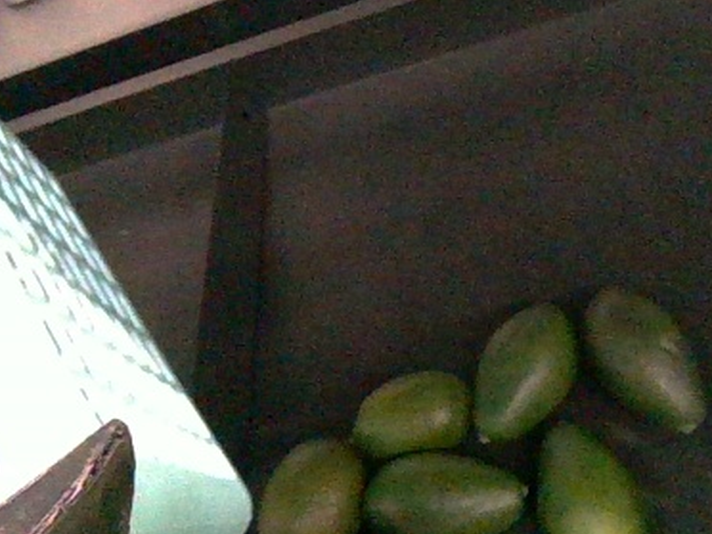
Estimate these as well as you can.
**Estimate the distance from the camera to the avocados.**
Maybe 17.7 inches.

